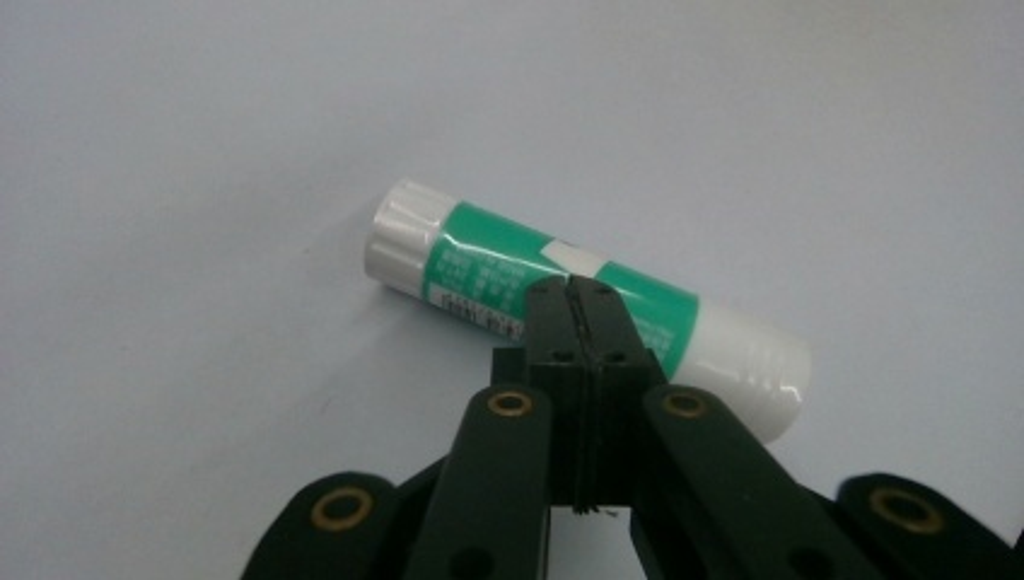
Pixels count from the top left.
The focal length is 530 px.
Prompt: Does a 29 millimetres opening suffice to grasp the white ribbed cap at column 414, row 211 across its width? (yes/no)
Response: yes

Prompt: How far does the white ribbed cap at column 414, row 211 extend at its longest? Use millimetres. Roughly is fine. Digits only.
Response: 24

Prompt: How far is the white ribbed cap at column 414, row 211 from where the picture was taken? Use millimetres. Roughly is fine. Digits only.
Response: 117

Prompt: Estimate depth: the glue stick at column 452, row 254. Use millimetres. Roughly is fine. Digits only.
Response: 114

